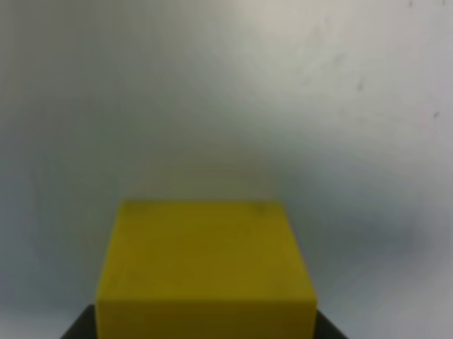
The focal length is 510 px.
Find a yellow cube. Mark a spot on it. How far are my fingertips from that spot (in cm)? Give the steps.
Where the fingertips would meet: pixel (202, 325), depth ≈ 12.4 cm
Yellow cube: pixel (204, 282), depth ≈ 9.9 cm
Ahead = object depth − fingertip depth = 9.9 − 12.4 = -2.5 cm
Right of the fingertips ≈ 0.0 cm
Down from the fingertips ≈ -1.4 cm
Distance = √(ahead² + right² + down²) = √((-2.5)² + 0.0² + (-1.4)²) = 2.9 cm
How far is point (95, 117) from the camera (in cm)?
11.6
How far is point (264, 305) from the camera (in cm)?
9.6
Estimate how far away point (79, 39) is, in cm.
10.8
